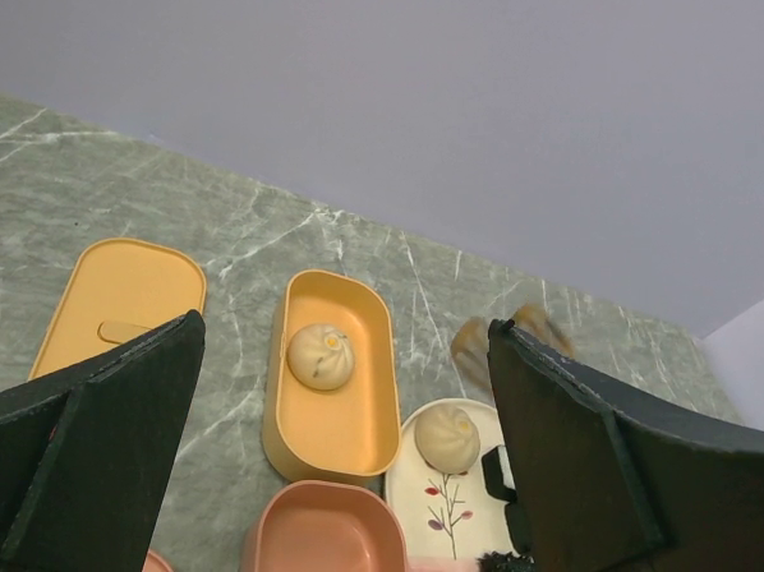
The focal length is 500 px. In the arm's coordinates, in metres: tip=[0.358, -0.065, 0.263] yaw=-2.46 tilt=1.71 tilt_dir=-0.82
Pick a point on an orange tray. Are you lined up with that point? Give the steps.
Orange tray: pixel (130, 285)
Spot straight below the gripper: (169, 571)
Error right in the picture ≈ -0.092 m
Error up in the picture ≈ 0.196 m
Picture right, in the arm's axes = (cos(yaw), sin(yaw)) = (cos(-2.46), sin(-2.46)) = (-0.777, -0.630)
Picture up, in the arm's axes = (-sin(yaw), cos(yaw)) = (0.630, -0.777)
Move = error right × picture right + error up × picture up = -0.092 × (-0.777, -0.630) + 0.196 × (0.630, -0.777) = (0.195, -0.094) m
Goal = tip + move = (0.358, -0.065) + (0.195, -0.094) = (0.553, -0.159) m
Length of the move = √(0.195² + (-0.094)²) = 0.216 m
Lined up (within 0.02 m)? 0.216 ≥ 0.02, so no
